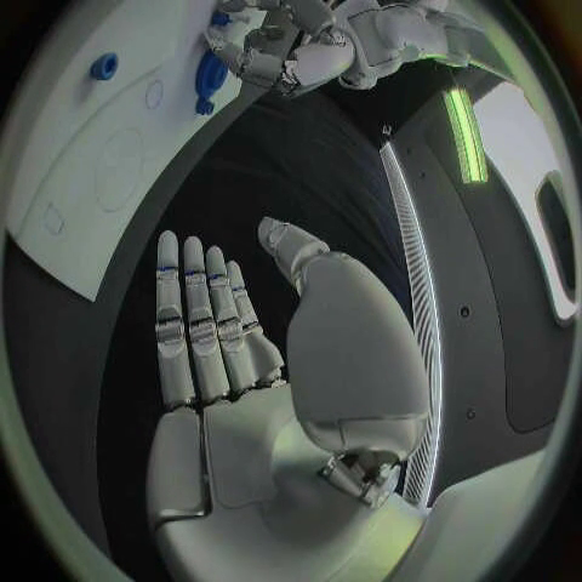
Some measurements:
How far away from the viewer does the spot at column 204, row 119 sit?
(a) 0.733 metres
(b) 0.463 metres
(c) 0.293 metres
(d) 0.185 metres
(d) 0.185 metres
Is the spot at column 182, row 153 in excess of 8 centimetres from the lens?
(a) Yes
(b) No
(a) Yes
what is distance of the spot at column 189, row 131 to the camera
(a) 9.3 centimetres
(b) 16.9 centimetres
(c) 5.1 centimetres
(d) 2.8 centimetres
(b) 16.9 centimetres
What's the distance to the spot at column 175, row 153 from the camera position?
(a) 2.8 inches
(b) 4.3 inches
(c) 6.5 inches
(c) 6.5 inches
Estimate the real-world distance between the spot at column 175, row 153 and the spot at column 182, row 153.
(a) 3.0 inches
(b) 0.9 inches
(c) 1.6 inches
(b) 0.9 inches
